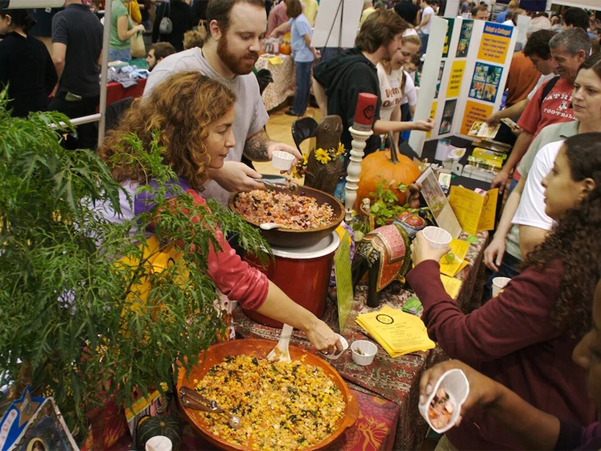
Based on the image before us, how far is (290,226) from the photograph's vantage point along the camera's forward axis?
5.75 ft

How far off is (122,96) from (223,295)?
13.3ft

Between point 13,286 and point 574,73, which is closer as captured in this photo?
point 13,286

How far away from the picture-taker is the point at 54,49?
12.5 ft

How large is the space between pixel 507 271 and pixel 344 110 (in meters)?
1.42

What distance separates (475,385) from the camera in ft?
3.62

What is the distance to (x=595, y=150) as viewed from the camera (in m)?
1.28

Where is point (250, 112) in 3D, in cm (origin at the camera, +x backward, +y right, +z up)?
(-245, -22, 51)

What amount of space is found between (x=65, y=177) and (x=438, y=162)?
4.21 metres

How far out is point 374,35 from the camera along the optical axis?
3.31 meters

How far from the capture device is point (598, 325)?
0.71 meters

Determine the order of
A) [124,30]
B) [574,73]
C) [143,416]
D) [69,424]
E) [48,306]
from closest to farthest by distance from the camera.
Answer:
[48,306]
[69,424]
[143,416]
[574,73]
[124,30]

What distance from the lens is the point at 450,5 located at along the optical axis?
6.21 m

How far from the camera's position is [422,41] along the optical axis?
8786 millimetres

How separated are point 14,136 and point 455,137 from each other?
5008 millimetres

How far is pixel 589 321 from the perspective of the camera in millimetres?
1077

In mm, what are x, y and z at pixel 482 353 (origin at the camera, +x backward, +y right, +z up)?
(-1265, 425, -299)

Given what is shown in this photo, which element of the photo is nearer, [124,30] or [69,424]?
[69,424]

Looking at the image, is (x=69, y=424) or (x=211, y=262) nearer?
(x=69, y=424)

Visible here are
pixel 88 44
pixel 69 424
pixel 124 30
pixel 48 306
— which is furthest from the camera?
pixel 124 30

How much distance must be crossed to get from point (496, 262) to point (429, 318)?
1120 millimetres

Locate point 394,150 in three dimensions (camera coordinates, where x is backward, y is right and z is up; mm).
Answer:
(-2525, 437, 350)

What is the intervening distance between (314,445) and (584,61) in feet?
6.90
